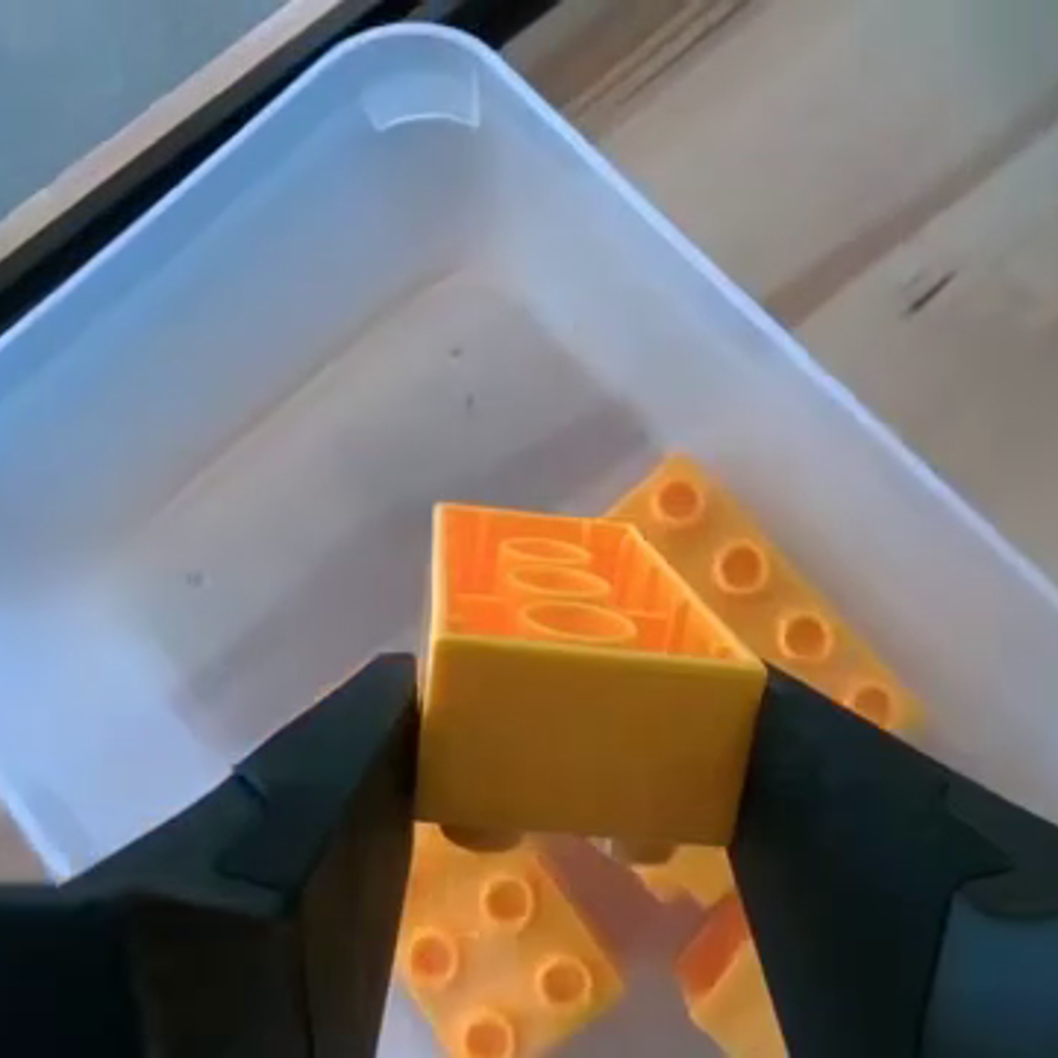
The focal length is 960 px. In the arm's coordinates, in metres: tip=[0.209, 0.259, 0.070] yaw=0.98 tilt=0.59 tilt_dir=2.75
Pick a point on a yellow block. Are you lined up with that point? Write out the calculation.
Yellow block: pixel (589, 683)
Spot straight below the gripper: (572, 704)
Offset right in the image: about 0.002 m
Offset up in the image: about 0.001 m
Image right, in the arm's axes = (cos(yaw), sin(yaw)) = (cos(0.98), sin(0.98)) = (0.557, 0.830)
Image up, in the arm's axes = (-sin(yaw), cos(yaw)) = (-0.830, 0.557)
Move = offset right * image right + offset up * image up = 0.002 * (0.557, 0.830) + 0.001 * (-0.830, 0.557) = (0.000, 0.002) m
Target = tip + move = (0.209, 0.259) + (0.000, 0.002) = (0.209, 0.261) m
Distance to move = sqrt(0.000^2 + 0.002^2) = 0.002 m
Lined up (within 0.02 m)? 0.002 < 0.02, so yes
